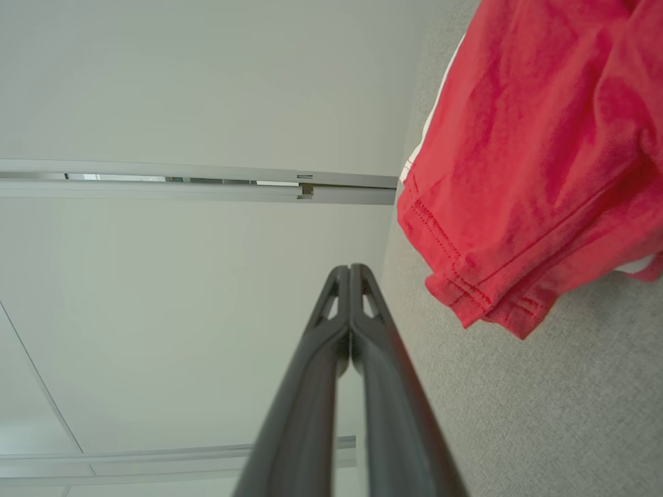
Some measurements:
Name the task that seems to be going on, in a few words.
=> Handling or folding a red garment
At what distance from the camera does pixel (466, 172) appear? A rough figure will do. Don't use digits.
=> fifteen centimetres
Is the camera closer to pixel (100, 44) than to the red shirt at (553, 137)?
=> no
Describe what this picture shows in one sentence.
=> A dark gripper with its narrow fingers together points toward a red piece of clothing with white edging on a grey speckled surface, beside pale wall-like panels.
